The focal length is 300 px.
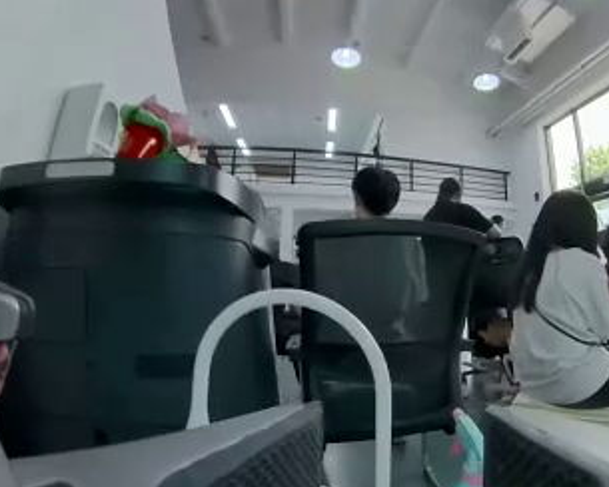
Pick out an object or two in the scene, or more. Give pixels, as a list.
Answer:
- faucet (382, 408)

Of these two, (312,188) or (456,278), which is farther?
(312,188)

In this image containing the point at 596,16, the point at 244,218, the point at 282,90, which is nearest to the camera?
the point at 244,218

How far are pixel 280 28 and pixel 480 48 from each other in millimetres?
4179

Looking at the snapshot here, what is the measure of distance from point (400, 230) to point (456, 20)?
20.650ft

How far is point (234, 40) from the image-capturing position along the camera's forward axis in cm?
627.4

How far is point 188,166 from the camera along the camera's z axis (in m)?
0.479

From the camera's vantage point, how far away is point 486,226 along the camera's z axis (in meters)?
1.791

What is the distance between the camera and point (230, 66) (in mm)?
6373

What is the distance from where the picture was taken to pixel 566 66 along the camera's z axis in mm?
3608

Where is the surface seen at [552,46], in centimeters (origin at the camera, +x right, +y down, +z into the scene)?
(430.5, -394.7, 387.6)

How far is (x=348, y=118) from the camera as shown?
6302 mm

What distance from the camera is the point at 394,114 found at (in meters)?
6.143

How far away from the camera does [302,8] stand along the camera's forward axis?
214.03 inches

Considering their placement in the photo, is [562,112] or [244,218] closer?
[244,218]

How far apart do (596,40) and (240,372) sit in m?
6.315

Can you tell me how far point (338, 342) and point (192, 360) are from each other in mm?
394

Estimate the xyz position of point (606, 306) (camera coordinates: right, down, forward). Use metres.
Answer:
(0.869, 0.182, 0.582)
